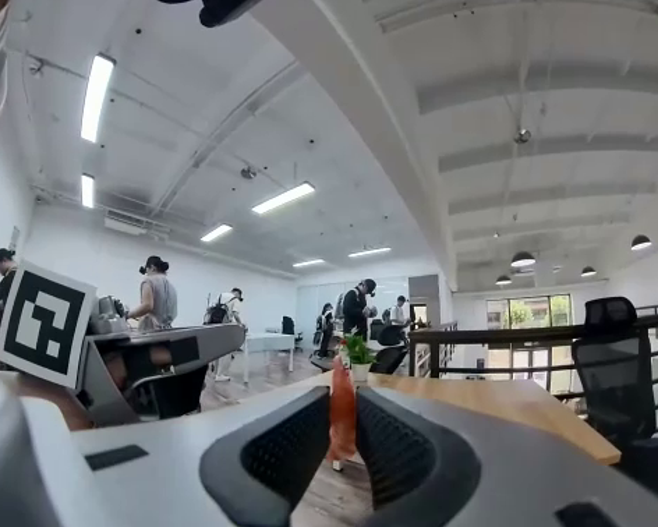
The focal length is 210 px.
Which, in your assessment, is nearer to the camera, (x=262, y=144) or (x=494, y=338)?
(x=494, y=338)

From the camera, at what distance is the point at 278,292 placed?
7202 millimetres

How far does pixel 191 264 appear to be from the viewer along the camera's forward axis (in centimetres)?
550.8

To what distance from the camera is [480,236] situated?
5.184 meters

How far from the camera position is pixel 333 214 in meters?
5.330

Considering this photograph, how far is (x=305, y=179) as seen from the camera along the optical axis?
13.179 feet

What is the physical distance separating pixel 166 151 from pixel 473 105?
4.562 metres

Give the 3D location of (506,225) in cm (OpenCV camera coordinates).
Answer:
(478.9, -115.3, 467.0)

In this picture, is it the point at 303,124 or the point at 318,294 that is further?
the point at 318,294

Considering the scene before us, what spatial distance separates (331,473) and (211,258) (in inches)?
245.76

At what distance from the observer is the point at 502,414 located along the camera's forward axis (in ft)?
1.746

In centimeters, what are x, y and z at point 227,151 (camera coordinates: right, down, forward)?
(-161.9, -181.4, 308.0)

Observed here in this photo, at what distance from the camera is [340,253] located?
272.74 inches

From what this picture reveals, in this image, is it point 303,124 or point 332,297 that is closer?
point 303,124

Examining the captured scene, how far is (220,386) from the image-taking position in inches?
110.20

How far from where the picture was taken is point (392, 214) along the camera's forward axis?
203.78 inches

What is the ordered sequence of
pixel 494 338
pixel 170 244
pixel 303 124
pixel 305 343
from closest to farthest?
pixel 494 338, pixel 303 124, pixel 170 244, pixel 305 343

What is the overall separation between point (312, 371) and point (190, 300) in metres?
3.894

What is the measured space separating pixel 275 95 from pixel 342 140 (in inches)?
50.58

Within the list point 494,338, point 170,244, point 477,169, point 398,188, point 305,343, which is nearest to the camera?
point 494,338

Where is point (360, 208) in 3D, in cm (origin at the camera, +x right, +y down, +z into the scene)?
(74.7, -133.8, 502.6)

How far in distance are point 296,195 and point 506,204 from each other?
4.554 meters

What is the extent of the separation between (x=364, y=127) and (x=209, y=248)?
19.085ft
